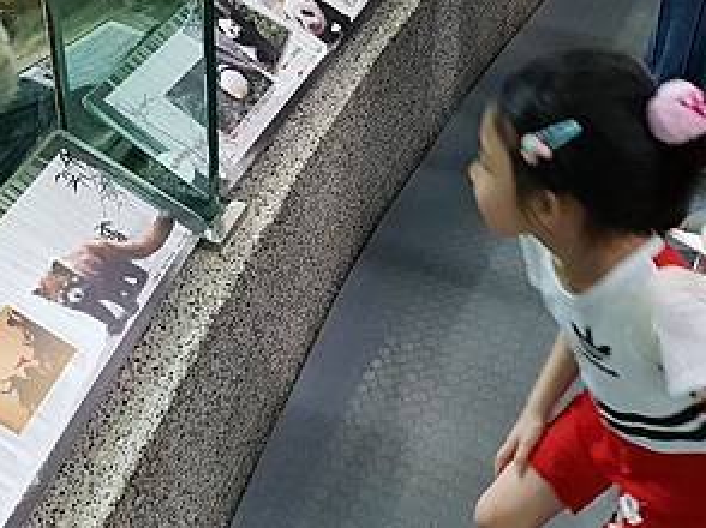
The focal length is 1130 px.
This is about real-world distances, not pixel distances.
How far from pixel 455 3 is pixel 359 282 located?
2.50 ft

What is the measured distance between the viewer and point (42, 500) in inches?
50.7

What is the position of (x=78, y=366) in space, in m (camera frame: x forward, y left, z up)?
(1.36, 0.33, -0.12)

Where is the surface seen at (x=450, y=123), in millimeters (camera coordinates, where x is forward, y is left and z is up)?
(2788, -241, 349)

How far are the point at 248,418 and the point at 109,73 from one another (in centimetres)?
59

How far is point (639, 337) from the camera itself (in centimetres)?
114

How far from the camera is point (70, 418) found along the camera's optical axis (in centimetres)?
132

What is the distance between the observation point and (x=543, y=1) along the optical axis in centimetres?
343

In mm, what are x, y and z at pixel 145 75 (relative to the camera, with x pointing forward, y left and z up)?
(1639, 307, 278)

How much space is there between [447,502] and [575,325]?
28.3 inches

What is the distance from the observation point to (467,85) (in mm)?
2896

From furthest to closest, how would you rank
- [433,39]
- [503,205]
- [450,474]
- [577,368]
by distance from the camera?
[433,39]
[450,474]
[577,368]
[503,205]

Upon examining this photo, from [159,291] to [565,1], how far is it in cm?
229

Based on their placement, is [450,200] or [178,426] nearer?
[178,426]

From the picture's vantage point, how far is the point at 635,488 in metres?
1.30

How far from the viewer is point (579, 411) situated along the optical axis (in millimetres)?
1388

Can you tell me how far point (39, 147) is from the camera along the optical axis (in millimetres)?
1533

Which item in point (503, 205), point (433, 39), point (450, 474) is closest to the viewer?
point (503, 205)

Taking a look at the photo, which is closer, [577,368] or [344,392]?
[577,368]

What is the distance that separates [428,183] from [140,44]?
1.07m

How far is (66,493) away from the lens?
1.31 meters

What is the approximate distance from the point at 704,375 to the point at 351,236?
127 cm

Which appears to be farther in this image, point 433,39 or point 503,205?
point 433,39
